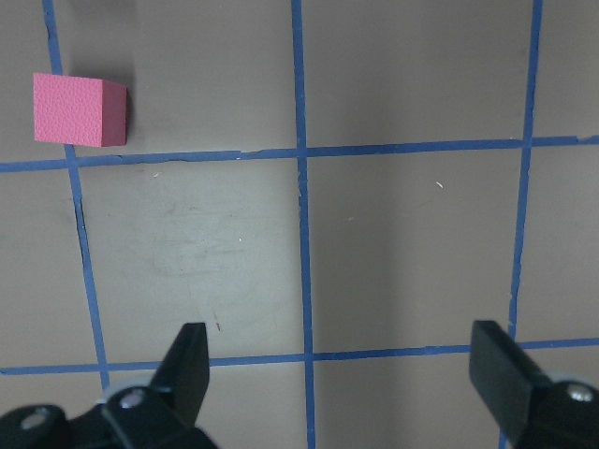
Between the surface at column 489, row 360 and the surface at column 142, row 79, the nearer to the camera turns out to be the surface at column 489, row 360.
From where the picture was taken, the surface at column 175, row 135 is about 45.2 cm away.
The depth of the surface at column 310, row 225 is 47.9 cm.
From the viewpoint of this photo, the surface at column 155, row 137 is 45.2 cm away.
